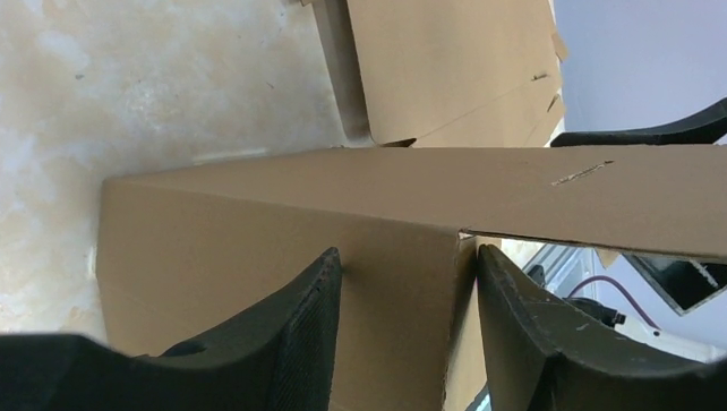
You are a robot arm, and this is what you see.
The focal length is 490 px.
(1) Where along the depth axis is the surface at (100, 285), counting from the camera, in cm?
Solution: About 31 cm.
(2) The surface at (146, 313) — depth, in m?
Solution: About 0.27 m.
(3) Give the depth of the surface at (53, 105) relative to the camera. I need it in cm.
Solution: About 29 cm.
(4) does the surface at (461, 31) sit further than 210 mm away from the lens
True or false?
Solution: True.
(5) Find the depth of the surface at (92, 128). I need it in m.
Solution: About 0.31 m.
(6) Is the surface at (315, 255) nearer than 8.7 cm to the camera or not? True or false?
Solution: False.
